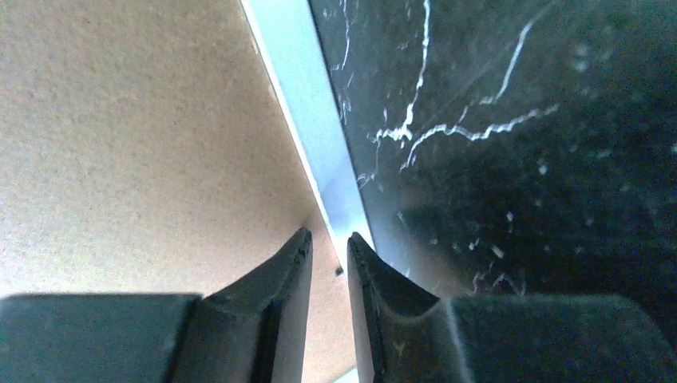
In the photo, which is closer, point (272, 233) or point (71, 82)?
point (71, 82)

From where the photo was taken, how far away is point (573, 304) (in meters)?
0.033

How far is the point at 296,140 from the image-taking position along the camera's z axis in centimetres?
13.3

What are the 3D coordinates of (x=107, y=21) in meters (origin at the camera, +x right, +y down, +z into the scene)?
(-0.067, -0.052, 0.101)

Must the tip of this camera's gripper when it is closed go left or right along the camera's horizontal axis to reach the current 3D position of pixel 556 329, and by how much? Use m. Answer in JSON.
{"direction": "right", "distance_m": 0.023}

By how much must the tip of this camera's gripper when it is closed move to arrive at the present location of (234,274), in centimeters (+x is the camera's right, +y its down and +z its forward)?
(-4.0, 1.7, 0.1)

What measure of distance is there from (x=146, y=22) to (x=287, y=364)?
0.108 m

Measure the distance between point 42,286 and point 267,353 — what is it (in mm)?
119

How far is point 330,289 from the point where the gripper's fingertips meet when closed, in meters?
0.036

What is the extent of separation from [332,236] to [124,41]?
0.347ft

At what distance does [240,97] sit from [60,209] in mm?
74

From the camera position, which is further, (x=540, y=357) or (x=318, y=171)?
(x=318, y=171)

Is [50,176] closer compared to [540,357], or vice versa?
[540,357]

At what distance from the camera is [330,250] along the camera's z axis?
0.530 feet

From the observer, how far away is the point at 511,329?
0.102ft

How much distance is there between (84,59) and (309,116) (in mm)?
73

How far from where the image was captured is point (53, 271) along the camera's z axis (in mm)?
127

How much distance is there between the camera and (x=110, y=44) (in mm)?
104

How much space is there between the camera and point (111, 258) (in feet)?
0.425

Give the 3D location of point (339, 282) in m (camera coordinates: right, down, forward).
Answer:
(0.004, 0.043, 0.171)

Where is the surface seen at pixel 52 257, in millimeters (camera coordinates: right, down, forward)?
(-103, 23, 125)

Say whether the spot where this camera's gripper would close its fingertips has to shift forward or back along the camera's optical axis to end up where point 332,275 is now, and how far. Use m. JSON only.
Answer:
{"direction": "forward", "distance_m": 0.019}

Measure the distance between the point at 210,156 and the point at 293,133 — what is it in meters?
0.032

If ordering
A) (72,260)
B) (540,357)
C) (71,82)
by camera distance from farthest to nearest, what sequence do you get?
1. (72,260)
2. (71,82)
3. (540,357)

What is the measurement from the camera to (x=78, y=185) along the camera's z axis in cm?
11.7

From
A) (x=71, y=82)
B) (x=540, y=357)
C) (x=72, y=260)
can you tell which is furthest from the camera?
(x=72, y=260)

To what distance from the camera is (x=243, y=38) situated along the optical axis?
0.114 meters
